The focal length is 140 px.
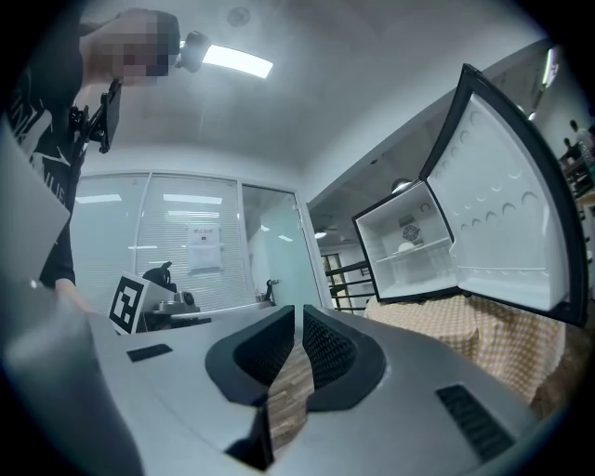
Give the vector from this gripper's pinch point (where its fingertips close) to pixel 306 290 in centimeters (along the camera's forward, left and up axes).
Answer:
(180.6, -13.6, -67.9)

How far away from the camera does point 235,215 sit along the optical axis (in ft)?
5.372

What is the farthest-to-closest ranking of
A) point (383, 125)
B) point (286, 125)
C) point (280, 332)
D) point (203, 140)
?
1. point (286, 125)
2. point (203, 140)
3. point (383, 125)
4. point (280, 332)

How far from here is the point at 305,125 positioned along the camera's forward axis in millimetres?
2035

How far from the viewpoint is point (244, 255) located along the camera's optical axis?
155.4 cm

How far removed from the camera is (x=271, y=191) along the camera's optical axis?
2.139 meters

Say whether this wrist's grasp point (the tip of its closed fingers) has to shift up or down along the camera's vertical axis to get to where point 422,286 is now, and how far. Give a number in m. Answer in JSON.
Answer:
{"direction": "down", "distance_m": 0.164}

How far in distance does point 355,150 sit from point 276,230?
60.35 inches

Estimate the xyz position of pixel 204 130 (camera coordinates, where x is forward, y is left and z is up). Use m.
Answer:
(1.647, 1.441, 1.692)

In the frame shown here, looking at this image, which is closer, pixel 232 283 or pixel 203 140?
pixel 232 283

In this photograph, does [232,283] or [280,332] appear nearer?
[280,332]

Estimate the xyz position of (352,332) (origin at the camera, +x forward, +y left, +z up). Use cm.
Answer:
(6.1, -2.8, -4.7)

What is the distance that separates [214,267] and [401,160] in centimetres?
361.4

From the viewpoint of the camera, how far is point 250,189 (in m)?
1.952

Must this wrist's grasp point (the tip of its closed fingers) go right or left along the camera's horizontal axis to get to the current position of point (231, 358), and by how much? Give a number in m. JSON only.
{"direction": "left", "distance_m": 0.019}

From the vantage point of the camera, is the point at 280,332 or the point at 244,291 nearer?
the point at 280,332

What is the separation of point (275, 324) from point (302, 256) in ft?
6.655

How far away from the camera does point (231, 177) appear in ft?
5.583

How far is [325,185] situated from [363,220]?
4.728 feet

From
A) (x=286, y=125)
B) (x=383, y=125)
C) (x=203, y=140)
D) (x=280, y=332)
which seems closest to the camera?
(x=280, y=332)

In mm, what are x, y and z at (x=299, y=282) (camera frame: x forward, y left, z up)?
(1949, -38, -619)

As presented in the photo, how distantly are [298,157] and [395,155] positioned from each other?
187.3 cm

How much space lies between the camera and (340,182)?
1921mm

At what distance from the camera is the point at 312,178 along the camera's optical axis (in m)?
2.181

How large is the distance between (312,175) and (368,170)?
4.284ft

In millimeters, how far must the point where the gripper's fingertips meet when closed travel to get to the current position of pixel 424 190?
699

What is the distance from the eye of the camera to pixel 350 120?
1537 millimetres
